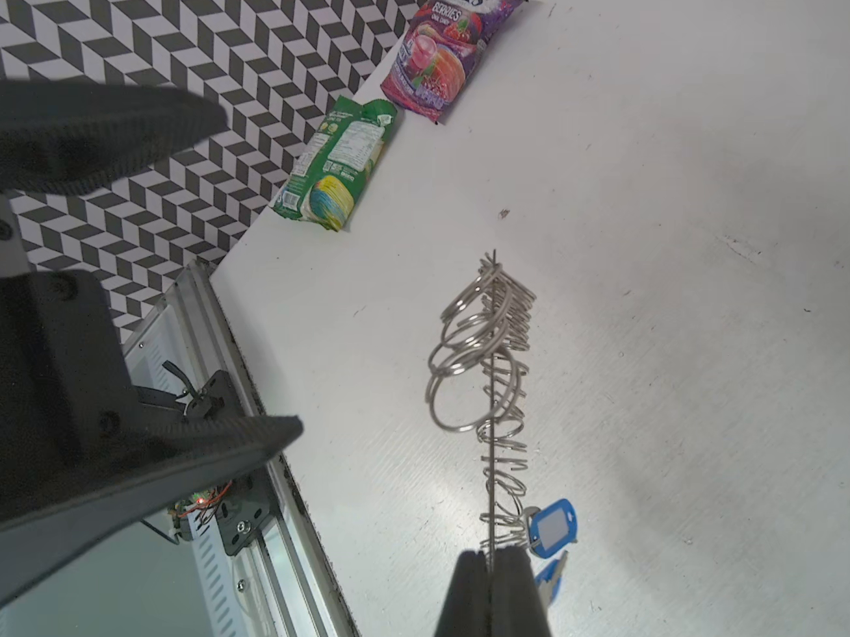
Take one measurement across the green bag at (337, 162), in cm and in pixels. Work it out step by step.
Actual size ~ 16.3 cm
Endpoints: (303, 220), (375, 100)
Size in pixels = sqrt((375 - 303)**2 + (220 - 100)**2) = 140 px
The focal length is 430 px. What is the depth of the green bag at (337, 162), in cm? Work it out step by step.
Depth = focal length * actual size / size in pixels = 430 * 16.3 / 140 = 50.1 cm
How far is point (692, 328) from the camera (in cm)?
30.8
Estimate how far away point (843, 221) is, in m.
0.287
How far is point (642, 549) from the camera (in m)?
0.282
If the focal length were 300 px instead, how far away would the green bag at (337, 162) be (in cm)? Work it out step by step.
Depth = focal length * actual size / size in pixels = 300 * 16.3 / 140 = 34.9 cm
